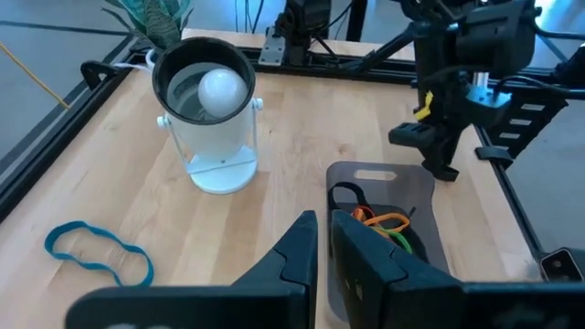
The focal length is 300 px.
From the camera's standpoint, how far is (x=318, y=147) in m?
0.51

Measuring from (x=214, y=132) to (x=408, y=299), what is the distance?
0.988ft

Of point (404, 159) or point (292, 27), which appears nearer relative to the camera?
point (404, 159)

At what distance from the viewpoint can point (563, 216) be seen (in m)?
1.45

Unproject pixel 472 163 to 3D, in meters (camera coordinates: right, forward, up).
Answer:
(0.305, 0.506, 0.008)

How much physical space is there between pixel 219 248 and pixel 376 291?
0.35 metres

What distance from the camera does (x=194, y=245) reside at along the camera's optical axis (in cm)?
38.6

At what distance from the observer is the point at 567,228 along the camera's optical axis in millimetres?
1399

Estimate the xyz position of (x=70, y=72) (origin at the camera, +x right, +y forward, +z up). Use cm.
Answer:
(-169.2, 221.2, 71.7)

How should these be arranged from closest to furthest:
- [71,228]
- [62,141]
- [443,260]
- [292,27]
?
[443,260]
[71,228]
[62,141]
[292,27]

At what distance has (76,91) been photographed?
81.00 inches

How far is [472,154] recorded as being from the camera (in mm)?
518

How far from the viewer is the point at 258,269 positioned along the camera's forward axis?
65mm

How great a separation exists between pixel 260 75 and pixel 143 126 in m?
0.27

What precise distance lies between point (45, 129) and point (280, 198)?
206.8cm

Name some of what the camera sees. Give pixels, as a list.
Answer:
- blue-green band (99, 251)

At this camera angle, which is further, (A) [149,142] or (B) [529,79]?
(B) [529,79]

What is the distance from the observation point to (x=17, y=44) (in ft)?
7.98
